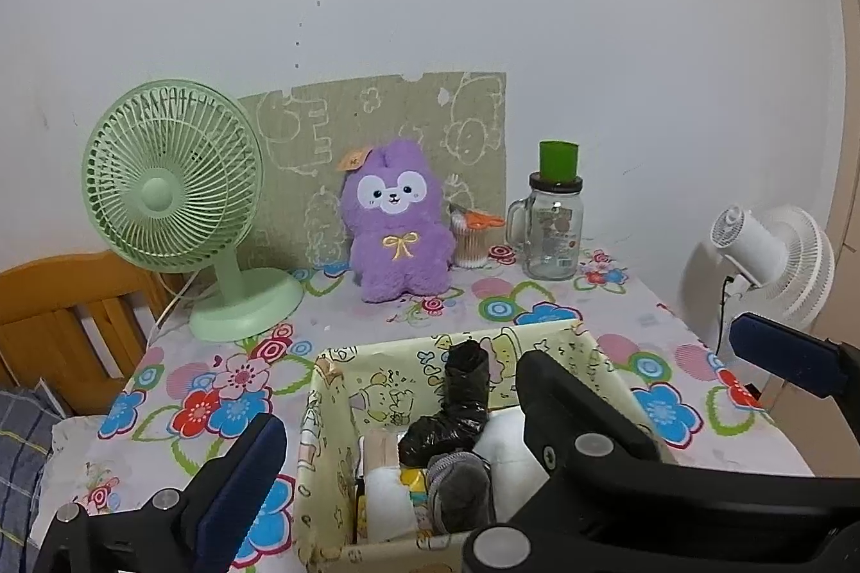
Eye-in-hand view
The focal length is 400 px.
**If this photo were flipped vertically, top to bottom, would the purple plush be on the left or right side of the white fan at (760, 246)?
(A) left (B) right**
A

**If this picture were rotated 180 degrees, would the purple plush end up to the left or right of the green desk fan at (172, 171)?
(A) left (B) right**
A

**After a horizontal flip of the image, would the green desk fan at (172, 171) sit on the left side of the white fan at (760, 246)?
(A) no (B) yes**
A

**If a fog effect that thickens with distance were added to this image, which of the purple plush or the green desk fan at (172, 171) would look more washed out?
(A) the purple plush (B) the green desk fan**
A

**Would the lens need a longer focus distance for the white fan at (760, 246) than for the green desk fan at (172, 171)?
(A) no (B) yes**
B

